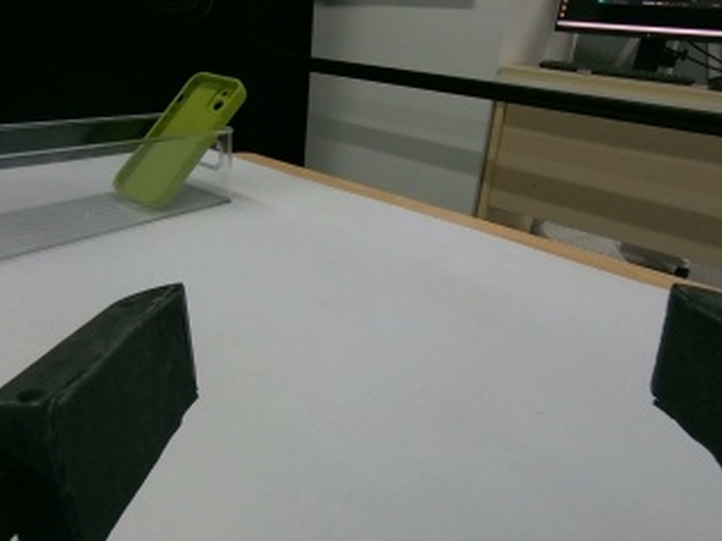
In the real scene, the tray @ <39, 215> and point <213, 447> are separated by 259 mm, point to point.
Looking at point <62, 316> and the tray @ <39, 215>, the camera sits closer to point <62, 316>.
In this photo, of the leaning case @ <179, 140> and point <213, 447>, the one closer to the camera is point <213, 447>.
